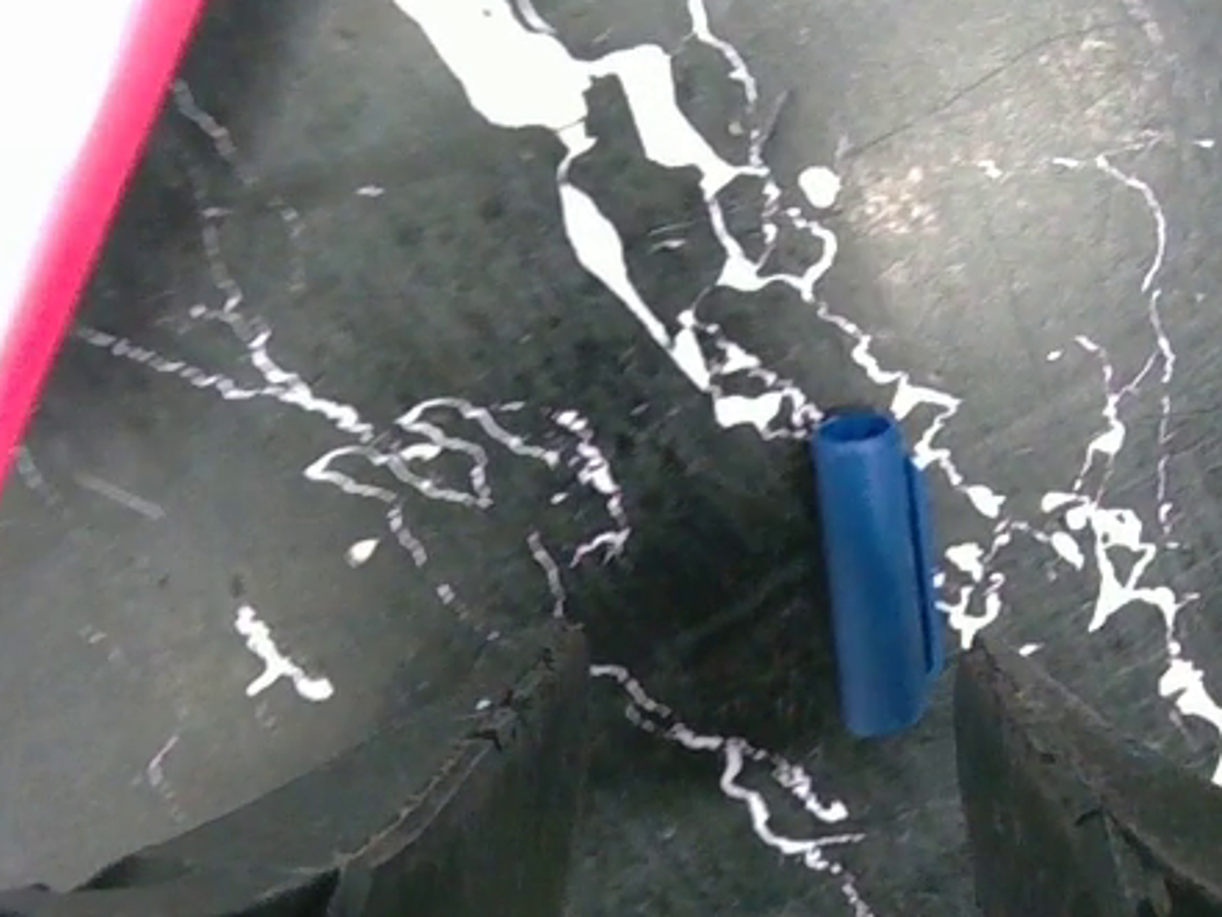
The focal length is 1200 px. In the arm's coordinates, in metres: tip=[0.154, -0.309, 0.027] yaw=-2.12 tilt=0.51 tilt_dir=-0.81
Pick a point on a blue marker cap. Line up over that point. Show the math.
Blue marker cap: pixel (868, 475)
Going straight down, the gripper lands at: (753, 610)
Error right in the image ≈ 0.013 m
Error up in the image ≈ 0.022 m
Image right, in the arm's axes = (cos(yaw), sin(yaw)) = (cos(-2.12), sin(-2.12)) = (-0.522, -0.853)
Image up, in the arm's axes = (-sin(yaw), cos(yaw)) = (0.853, -0.522)
Move = error right × image right + error up × image up = 0.013 × (-0.522, -0.853) + 0.022 × (0.853, -0.522) = (0.012, -0.023) m
Target = tip + move = (0.154, -0.309) + (0.012, -0.023) = (0.166, -0.332) m
Length of the move = √(0.012² + (-0.023)²) = 0.026 m
Lined up before moving (within 0.02 m)? 0.026 ≥ 0.02, so no
